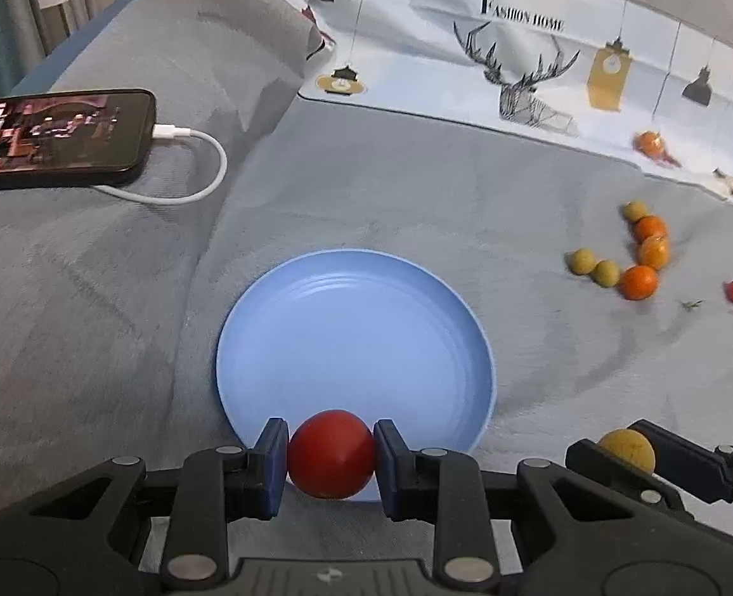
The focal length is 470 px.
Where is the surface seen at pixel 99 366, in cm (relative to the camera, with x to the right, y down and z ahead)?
(-12.5, 3.2, 19.4)

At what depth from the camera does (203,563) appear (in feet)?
0.190

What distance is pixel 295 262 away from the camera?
360 mm

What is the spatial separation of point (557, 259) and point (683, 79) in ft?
1.436

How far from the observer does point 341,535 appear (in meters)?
0.278

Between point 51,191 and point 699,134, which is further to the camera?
point 699,134

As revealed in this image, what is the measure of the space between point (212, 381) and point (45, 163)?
0.179 meters

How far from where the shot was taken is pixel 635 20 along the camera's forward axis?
506 millimetres

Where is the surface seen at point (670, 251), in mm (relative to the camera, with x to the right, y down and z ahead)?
(359, -58, 471)

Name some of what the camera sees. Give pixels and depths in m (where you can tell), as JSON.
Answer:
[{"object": "orange", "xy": [652, 144], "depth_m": 0.563}, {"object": "printed white cloth", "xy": [537, 64], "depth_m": 0.574}, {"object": "empty blue plate", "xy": [356, 336], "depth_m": 0.353}, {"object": "red tomato", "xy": [331, 454], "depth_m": 0.130}, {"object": "white charging cable", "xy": [222, 165]}, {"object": "phone", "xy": [36, 141], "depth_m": 0.209}]

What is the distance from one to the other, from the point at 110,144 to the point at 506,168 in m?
0.415

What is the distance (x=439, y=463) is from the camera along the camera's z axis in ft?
0.326

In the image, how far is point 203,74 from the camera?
307mm

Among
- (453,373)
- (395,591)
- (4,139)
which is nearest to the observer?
(395,591)

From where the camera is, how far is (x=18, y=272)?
0.166 meters

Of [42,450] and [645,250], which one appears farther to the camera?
[645,250]

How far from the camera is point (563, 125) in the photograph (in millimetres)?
570

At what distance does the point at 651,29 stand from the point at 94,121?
0.699m
